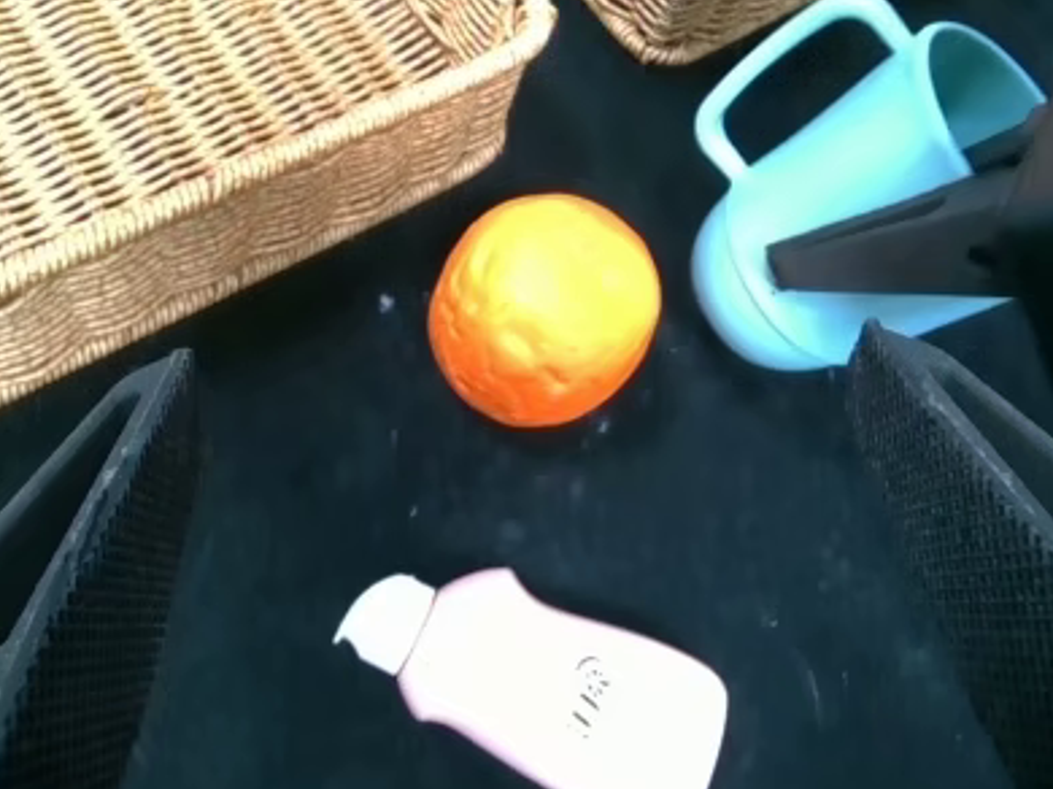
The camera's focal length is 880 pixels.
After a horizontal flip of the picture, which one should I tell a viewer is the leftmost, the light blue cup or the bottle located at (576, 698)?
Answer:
the light blue cup
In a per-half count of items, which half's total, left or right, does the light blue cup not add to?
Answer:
left
